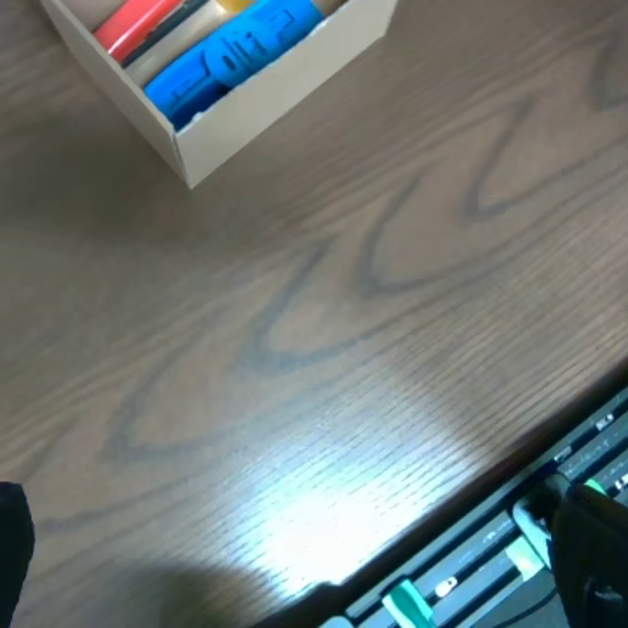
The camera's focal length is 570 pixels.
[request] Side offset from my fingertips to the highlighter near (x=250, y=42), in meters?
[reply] left: 0.026
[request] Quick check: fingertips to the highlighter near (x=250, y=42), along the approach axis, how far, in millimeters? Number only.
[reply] 363
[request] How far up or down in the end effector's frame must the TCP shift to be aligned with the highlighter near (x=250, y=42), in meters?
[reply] up: 0.069
